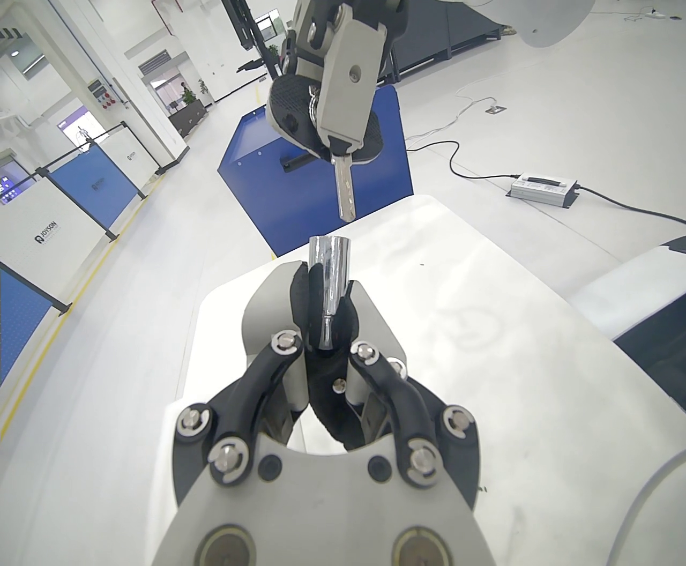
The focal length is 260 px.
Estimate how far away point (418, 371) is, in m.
0.329
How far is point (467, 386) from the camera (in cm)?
29.6
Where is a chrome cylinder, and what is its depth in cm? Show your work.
Pixel: (327, 250)
Endpoints: (329, 236), (329, 349)
Span in pixels = 349 − 236 = 113 px
Physical span ≈ 5.1 cm
Depth = focal length × physical span ÷ span in pixels = 260 × 5.1 ÷ 113 = 11.7 cm
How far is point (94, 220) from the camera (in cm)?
343.4
